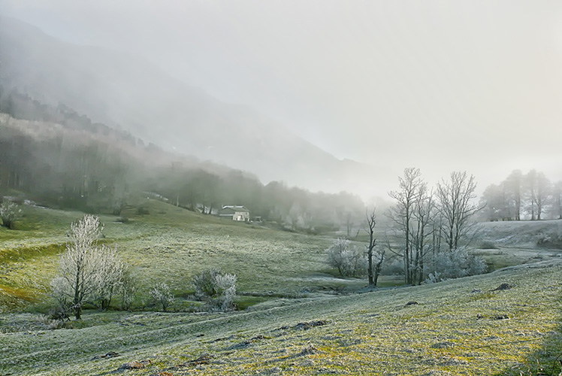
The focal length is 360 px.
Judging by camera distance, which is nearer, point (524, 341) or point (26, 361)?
point (524, 341)

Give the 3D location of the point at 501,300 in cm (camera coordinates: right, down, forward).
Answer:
(1257, 640, 2078)

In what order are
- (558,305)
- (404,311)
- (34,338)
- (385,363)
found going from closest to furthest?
(385,363) < (558,305) < (404,311) < (34,338)

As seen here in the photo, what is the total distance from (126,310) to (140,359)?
120 feet

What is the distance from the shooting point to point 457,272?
196 feet

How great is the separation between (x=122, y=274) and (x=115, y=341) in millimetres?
28212

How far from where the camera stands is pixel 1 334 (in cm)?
3025

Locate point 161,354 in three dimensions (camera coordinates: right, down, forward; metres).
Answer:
(-6.06, 8.47, 18.55)

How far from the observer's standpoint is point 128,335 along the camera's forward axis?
102ft

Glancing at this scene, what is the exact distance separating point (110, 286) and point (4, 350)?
25.5 m

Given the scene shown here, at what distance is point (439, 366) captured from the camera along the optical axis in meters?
10.3

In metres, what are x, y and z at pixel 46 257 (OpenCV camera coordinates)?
(-47.12, 13.99, 73.38)

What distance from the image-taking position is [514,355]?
1074 centimetres

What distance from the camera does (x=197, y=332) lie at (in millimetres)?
29297

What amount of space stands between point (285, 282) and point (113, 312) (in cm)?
3139

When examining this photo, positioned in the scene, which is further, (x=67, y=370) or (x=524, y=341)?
(x=67, y=370)

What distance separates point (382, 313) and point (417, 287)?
22123mm

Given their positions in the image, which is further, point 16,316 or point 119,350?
point 16,316

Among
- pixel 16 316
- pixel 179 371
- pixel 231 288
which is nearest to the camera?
pixel 179 371

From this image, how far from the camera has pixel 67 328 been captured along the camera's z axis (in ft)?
118

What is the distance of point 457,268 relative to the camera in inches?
2362

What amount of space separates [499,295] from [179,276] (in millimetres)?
56868

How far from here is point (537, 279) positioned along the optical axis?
27422 millimetres
